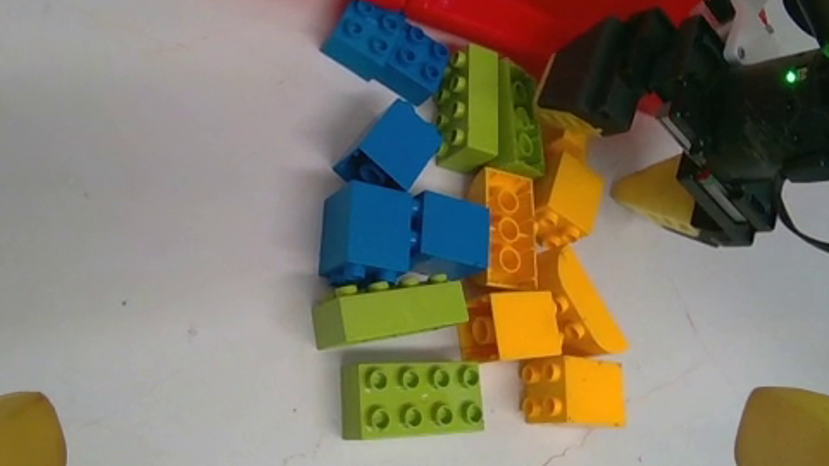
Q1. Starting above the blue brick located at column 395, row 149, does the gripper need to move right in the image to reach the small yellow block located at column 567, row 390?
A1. yes

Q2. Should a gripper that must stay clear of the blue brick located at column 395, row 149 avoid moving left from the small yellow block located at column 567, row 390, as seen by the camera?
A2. yes

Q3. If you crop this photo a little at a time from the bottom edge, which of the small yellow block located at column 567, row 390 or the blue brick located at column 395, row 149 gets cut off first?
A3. the small yellow block

